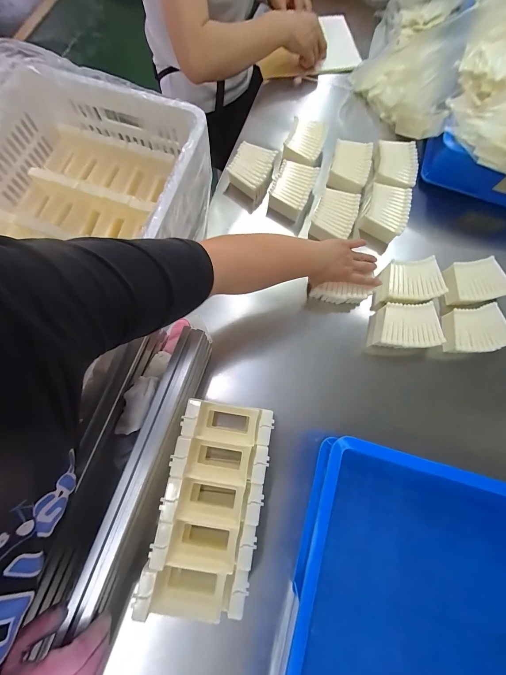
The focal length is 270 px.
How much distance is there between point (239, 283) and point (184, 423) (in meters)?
0.199

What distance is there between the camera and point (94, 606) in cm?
29.3

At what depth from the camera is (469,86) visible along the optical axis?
20.23 inches

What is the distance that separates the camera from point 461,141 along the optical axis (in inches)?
20.39

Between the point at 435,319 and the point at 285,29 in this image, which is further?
the point at 285,29

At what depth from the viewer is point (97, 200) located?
1.735ft

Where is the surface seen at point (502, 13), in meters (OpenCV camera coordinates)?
(0.466, -0.604, 0.498)

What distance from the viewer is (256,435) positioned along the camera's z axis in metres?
0.387

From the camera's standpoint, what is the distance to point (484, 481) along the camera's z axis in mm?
364

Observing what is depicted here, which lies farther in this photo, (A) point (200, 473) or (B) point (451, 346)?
(B) point (451, 346)

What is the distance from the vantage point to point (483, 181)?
22.12 inches

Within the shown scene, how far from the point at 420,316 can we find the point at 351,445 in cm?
27.7

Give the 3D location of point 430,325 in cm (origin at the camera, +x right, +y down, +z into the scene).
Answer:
(31.8, -2.2, 47.9)

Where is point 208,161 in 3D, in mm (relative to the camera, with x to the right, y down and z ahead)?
(-87, -341, 516)

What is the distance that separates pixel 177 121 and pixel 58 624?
72.6 cm

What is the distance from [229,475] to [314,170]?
604 millimetres

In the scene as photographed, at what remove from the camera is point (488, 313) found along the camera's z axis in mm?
493

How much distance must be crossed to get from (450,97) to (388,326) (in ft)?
1.641

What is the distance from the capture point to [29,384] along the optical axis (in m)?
0.179

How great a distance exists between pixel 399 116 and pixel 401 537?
876 millimetres

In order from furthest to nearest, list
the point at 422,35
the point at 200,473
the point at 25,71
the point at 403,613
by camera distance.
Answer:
the point at 422,35 > the point at 25,71 > the point at 403,613 > the point at 200,473

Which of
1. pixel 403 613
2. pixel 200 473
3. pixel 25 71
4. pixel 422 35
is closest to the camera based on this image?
pixel 200 473
